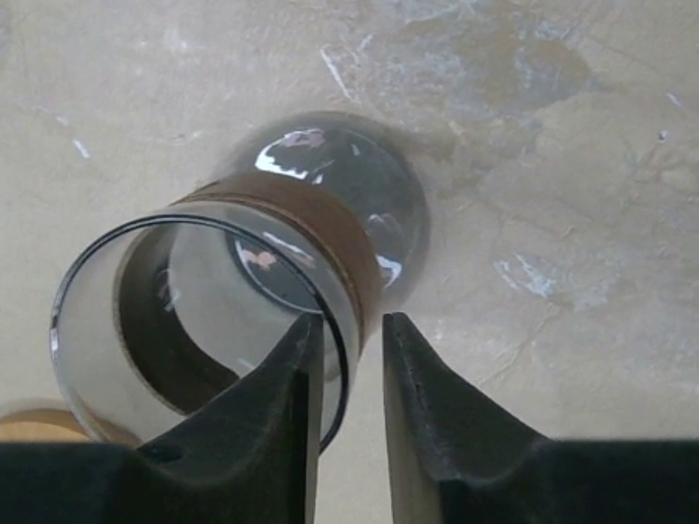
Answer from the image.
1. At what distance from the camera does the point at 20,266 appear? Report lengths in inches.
Its depth is about 12.1 inches.
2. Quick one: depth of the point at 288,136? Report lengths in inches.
It's roughly 10.5 inches from the lens.
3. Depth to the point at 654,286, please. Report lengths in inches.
About 10.2 inches.
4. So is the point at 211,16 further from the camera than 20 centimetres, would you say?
Yes
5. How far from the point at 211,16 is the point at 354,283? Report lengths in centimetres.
About 14.2 centimetres apart.
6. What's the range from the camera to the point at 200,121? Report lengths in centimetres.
Approximately 27.1 centimetres.
